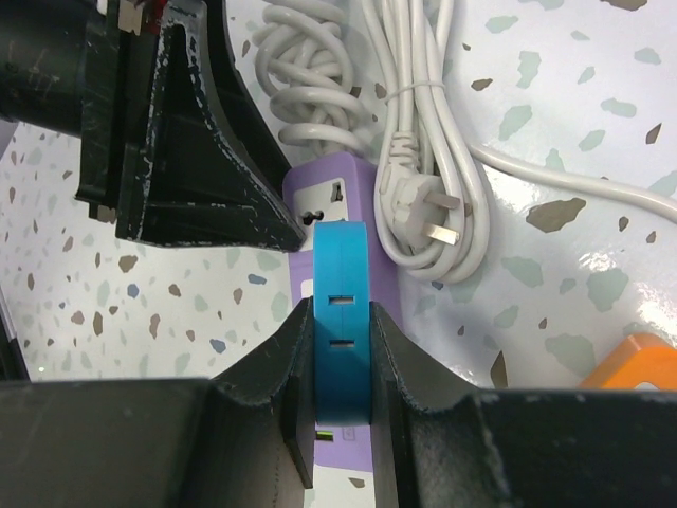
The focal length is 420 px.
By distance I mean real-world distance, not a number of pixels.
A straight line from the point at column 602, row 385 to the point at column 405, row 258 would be 9.7 centimetres long.
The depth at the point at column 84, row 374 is 37.5 centimetres.
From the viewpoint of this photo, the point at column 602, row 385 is 15.1 centimetres away.
